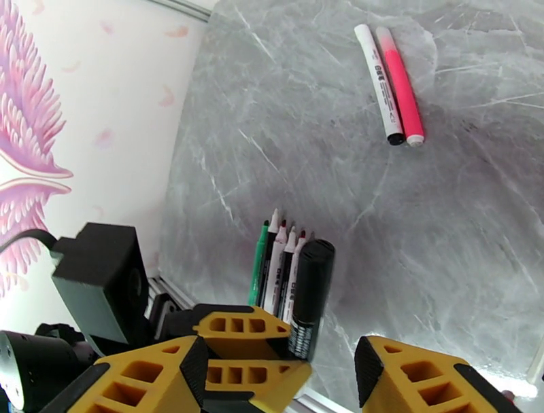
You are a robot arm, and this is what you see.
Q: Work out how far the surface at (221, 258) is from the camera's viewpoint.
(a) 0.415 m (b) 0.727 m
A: (a)
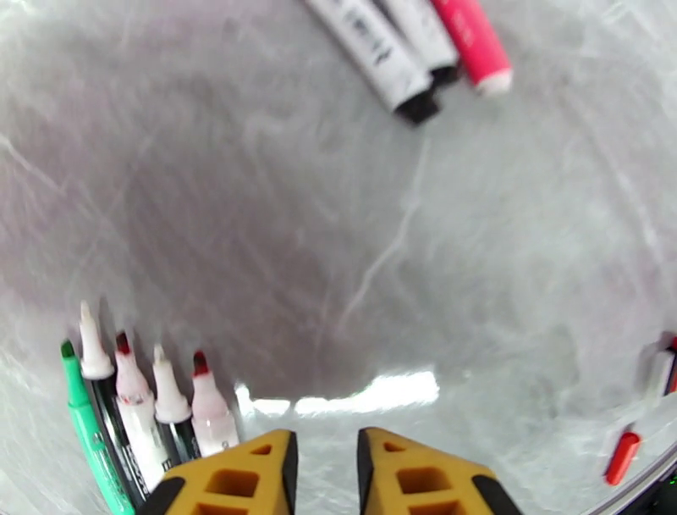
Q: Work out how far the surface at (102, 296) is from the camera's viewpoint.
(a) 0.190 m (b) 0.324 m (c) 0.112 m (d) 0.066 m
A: (c)
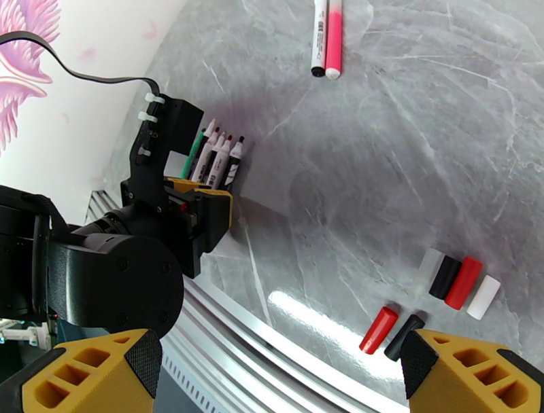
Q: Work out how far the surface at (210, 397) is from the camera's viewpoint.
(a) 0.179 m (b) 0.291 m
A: (b)
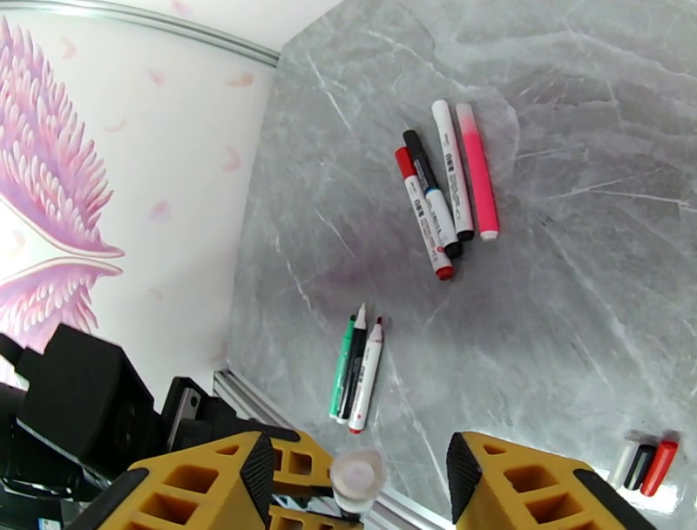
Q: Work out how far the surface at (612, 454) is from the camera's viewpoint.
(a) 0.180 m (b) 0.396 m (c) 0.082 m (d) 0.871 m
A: (a)
